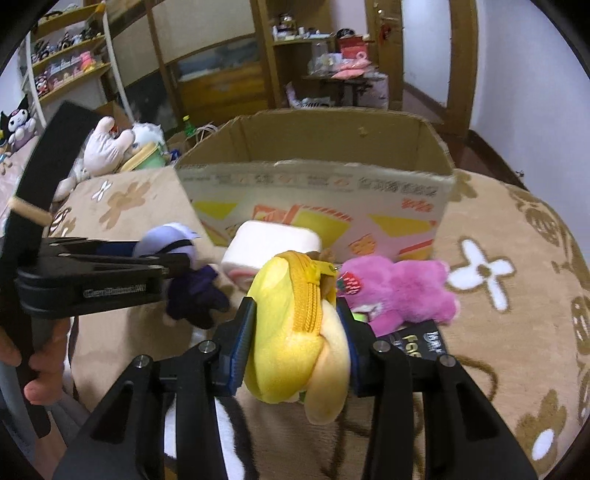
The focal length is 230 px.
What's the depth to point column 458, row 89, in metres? 1.131m
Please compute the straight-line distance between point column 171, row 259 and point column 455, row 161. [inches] 66.6in
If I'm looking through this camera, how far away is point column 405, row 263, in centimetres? 17.3cm
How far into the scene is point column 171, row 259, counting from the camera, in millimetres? 155mm
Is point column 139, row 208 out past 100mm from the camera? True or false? true
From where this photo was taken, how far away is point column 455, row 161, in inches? 47.0in
